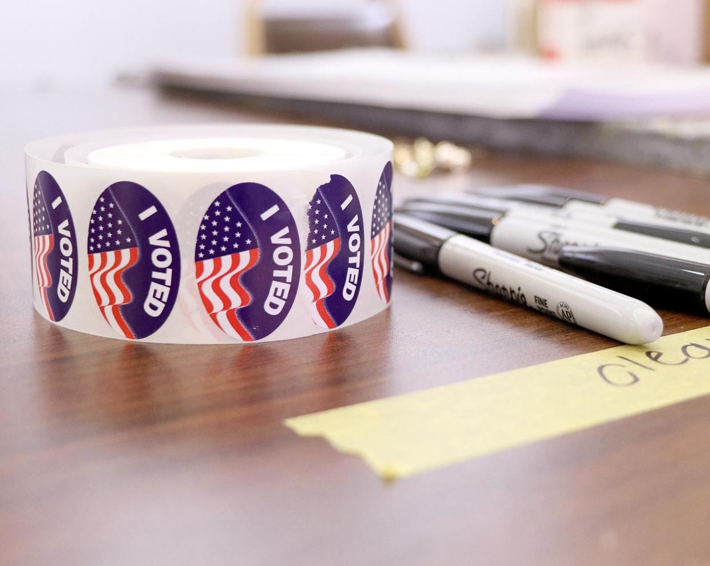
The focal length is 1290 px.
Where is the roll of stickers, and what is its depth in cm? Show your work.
Location: (209, 232)
Opposite edges: (30, 232), (388, 230)
Size in pixels = √((388 - 30)² + (232 - 230)²) = 358 px
True size ≈ 10.3 cm
Distance = focal length × true size / size in pixels = 1290 × 10.3 / 358 = 37.1 cm
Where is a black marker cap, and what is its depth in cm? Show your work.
Location: (541, 194)
Opposite edges: (471, 191), (606, 197)
Size in pixels = √((606 - 471)² + (197 - 191)²) = 135 px
True size ≈ 5.2 cm
Distance = focal length × true size / size in pixels = 1290 × 5.2 / 135 = 49.7 cm
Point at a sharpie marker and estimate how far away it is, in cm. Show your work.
Location: (525, 280)
Opposite edges: (393, 230), (662, 332)
Size in pixels = √((662 - 393)² + (332 - 230)²) = 288 px
True size ≈ 8.9 cm
Distance = focal length × true size / size in pixels = 1290 × 8.9 / 288 = 39.9 cm
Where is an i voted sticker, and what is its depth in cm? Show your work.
Location: (247, 261)
Opposite edges: (247, 183), (247, 341)
Size in pixels = 341 - 183 = 158 px
True size ≈ 4.5 cm
Distance = focal length × true size / size in pixels = 1290 × 4.5 / 158 = 36.7 cm
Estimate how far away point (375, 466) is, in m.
0.30
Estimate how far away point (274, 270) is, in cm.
36.8
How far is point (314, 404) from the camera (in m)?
0.33
